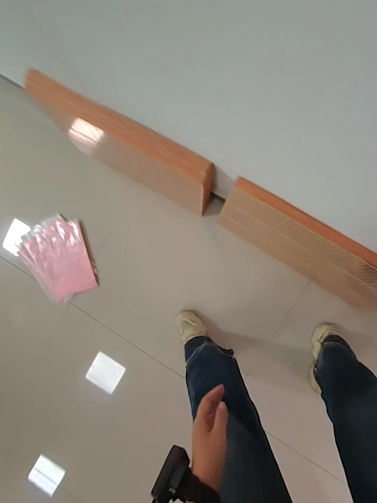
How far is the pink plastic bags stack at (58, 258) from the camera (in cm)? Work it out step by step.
Endpoints: (43, 220), (74, 295)
True span ≈ 33.4 cm
Apparent span = sqrt((74 - 43)^2 + (295 - 220)^2) = 81 px
Focal length ≈ 230 px
Distance from the camera = focal length * true span / apparent span = 230 * 33.4 / 81 = 94.8 cm
